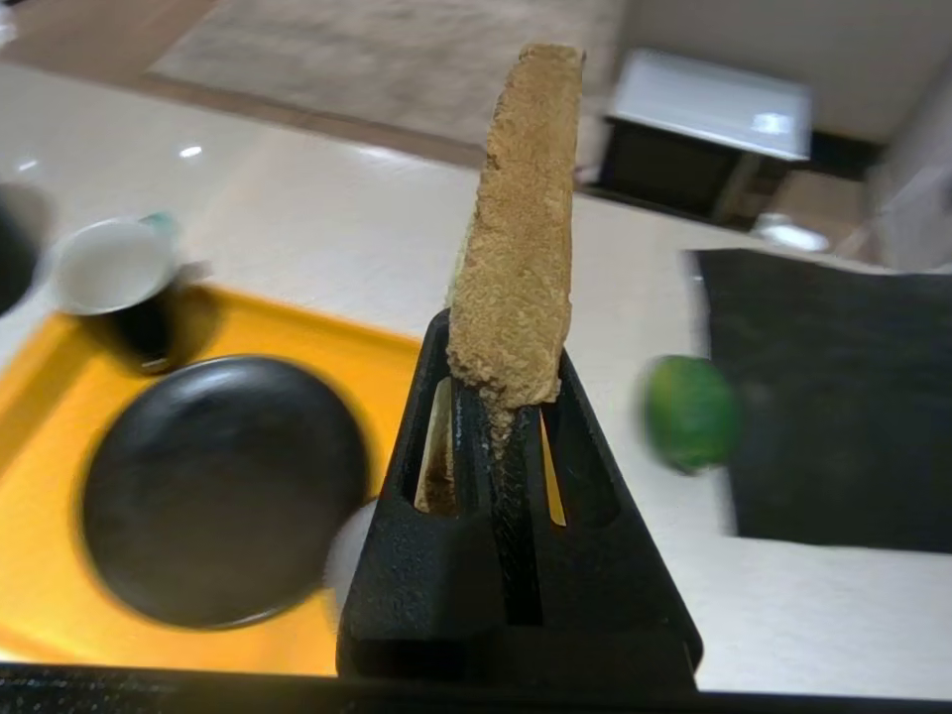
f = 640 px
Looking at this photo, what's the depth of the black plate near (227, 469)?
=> It's 0.46 m away.
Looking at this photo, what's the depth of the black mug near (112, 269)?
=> It's 0.49 m away.
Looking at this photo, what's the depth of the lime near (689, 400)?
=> It's 0.45 m away.
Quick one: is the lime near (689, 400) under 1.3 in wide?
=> No.
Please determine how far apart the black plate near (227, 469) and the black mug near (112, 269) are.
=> Somewhere around 0.18 m.
